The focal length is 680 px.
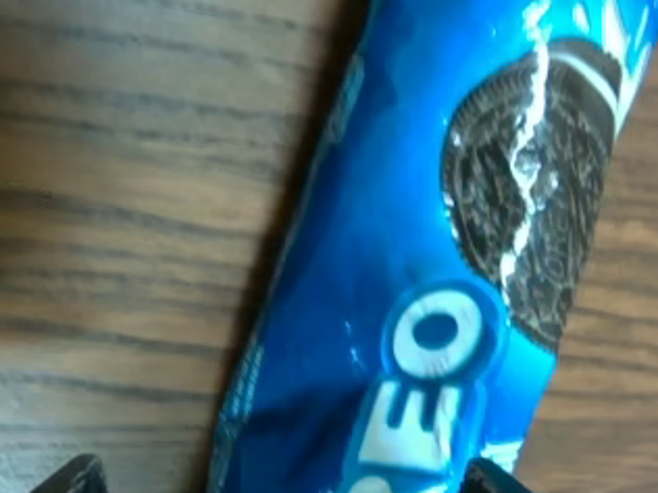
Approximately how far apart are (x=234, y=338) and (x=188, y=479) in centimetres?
3.1

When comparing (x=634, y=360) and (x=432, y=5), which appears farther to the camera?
(x=634, y=360)

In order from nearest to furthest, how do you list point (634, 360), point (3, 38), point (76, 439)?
point (3, 38), point (76, 439), point (634, 360)

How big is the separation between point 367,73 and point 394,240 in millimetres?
27

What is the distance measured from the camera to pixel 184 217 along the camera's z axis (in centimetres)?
11.8

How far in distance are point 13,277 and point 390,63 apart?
0.07m

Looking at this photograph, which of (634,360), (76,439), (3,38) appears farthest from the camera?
(634,360)

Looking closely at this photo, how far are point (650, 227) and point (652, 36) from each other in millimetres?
71

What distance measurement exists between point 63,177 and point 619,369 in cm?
14.7

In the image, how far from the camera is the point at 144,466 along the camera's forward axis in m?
0.13

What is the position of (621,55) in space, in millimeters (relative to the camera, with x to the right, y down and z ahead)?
(46, -30, 110)

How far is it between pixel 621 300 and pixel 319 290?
0.10m

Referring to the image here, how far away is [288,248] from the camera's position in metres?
0.12

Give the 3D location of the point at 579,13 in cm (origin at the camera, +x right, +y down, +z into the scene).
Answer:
(3.8, -3.5, 10.4)

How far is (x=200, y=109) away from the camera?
11.5 cm

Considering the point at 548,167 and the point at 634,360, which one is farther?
the point at 634,360

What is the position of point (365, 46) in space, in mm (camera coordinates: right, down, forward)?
(6, -32, 110)

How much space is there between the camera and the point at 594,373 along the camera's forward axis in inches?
7.03

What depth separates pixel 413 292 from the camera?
108mm

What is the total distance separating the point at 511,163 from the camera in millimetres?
106

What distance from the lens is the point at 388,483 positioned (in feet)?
0.37

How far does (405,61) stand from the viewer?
104 millimetres

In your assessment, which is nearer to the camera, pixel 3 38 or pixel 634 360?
pixel 3 38
